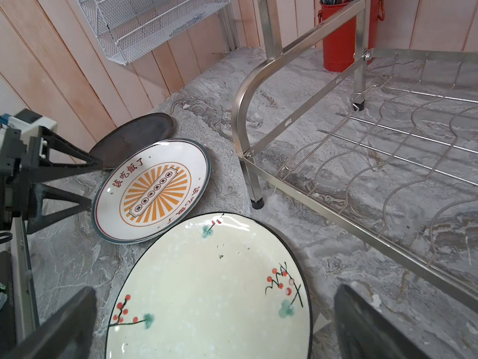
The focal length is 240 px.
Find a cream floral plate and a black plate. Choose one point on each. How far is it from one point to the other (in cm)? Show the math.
Cream floral plate: at (210, 318), depth ≈ 23.3 cm
Black plate: at (149, 128), depth ≈ 54.9 cm
Gap across the image ≈ 25.0 cm
Depth gap = 54.9 − 23.3 = 31.6 cm
Distance = √(gap across the image² + depth gap²) = √(25.0² + 31.6²) = 40.3 cm
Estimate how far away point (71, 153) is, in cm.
30.3
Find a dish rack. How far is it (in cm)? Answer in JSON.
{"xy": [162, 3], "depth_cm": 57.5}
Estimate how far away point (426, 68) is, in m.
0.405
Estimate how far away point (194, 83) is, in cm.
67.8
